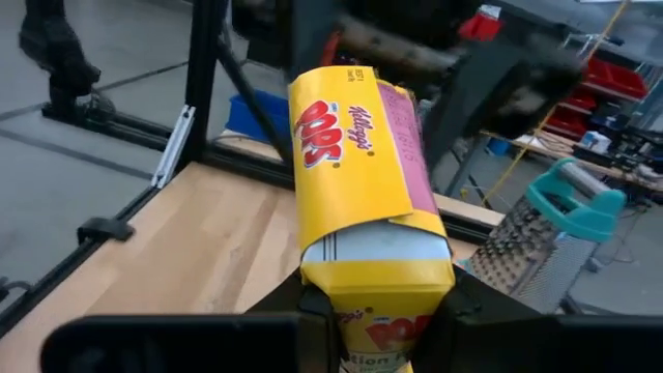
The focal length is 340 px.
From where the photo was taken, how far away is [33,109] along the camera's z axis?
213.0cm

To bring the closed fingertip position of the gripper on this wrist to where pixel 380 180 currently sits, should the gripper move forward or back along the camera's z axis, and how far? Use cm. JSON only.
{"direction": "back", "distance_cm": 3.7}

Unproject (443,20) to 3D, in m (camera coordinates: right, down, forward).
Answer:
(0.054, -0.083, 0.162)

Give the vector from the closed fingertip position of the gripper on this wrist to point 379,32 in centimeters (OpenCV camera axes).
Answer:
(1.3, -9.8, 5.9)

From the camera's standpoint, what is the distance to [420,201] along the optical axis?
0.071 m

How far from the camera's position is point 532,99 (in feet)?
0.570

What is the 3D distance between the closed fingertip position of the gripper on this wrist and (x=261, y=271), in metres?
0.374

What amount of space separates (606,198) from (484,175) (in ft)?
10.378

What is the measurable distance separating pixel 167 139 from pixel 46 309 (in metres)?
0.383

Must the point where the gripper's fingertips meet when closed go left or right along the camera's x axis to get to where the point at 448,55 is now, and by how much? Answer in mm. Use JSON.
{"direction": "right", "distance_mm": 48}

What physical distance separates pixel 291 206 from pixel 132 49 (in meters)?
3.864

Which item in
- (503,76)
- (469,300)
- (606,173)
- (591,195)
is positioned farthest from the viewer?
(606,173)

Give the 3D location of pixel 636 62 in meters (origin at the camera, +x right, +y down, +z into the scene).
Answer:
(3.464, -1.462, 3.792)

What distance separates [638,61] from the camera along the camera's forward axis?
3.778 meters

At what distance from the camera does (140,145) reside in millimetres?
634

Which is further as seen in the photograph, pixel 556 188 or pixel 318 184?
pixel 556 188

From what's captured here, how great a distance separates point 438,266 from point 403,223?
0.011 meters

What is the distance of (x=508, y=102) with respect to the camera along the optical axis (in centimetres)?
16.4

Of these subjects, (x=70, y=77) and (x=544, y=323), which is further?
(x=70, y=77)

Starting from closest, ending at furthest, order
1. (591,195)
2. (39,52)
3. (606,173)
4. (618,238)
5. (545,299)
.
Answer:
(591,195) < (545,299) < (39,52) < (606,173) < (618,238)

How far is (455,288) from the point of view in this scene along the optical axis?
68 millimetres

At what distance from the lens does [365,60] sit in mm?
180

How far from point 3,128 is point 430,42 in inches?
102.51

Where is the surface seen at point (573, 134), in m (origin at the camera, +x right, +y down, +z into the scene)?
(2.007, -0.472, 2.773)

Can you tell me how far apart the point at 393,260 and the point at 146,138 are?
2.220 ft

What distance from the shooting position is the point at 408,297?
0.065 metres

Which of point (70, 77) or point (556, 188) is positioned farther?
point (70, 77)
